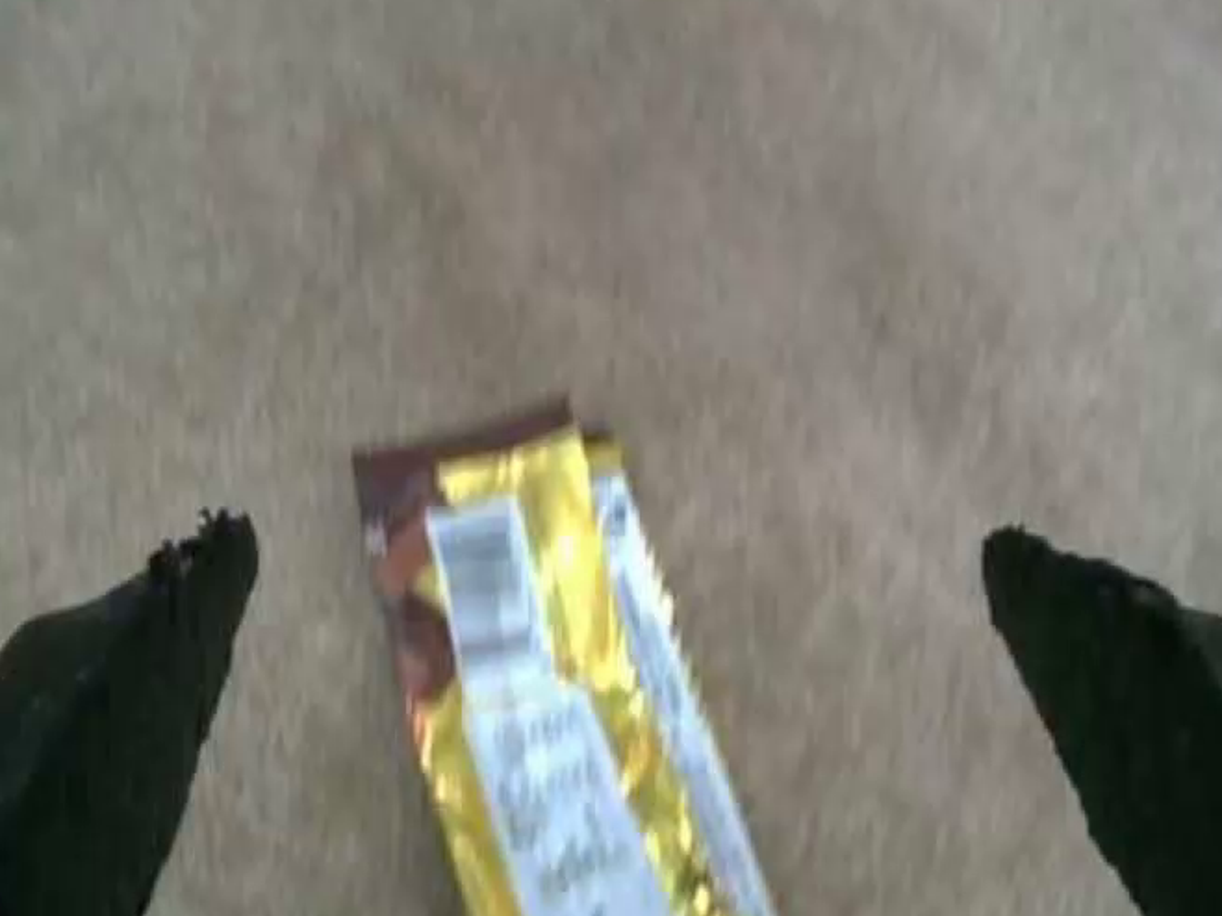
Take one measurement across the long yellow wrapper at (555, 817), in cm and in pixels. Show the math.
Actual span ~ 7.0 cm
Opposite edges: (451, 858), (717, 754)
Span in the image = sqrt((717 - 451)**2 + (858 - 754)**2) = 286 px
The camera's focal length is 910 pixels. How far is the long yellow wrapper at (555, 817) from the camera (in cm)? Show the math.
Depth = focal length * actual span / span in the image = 910 * 7.0 / 286 = 22.3 cm
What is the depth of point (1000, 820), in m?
0.239
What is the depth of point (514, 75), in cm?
33.8
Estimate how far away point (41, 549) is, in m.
0.220
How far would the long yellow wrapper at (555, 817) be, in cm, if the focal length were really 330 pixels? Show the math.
Depth = focal length * actual span / span in the image = 330 * 7.0 / 286 = 8.1 cm
